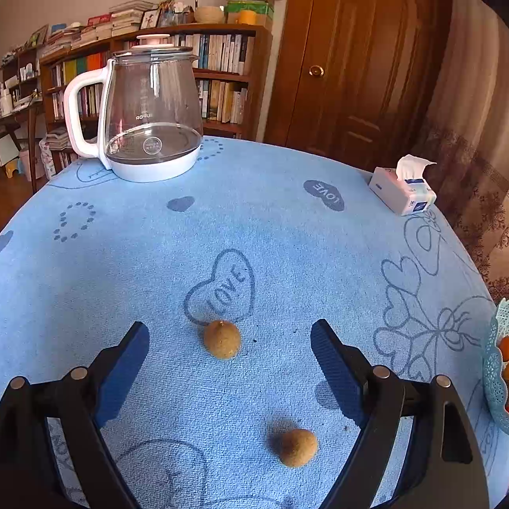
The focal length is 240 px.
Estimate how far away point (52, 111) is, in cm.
121.2
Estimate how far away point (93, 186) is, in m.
0.283
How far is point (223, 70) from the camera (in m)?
0.886
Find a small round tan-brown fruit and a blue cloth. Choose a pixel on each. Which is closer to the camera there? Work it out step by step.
Small round tan-brown fruit: pixel (222, 336), depth ~ 15.7 cm
Blue cloth: pixel (272, 241), depth ~ 25.3 cm
Depths: 15.7 < 25.3
Closer: small round tan-brown fruit
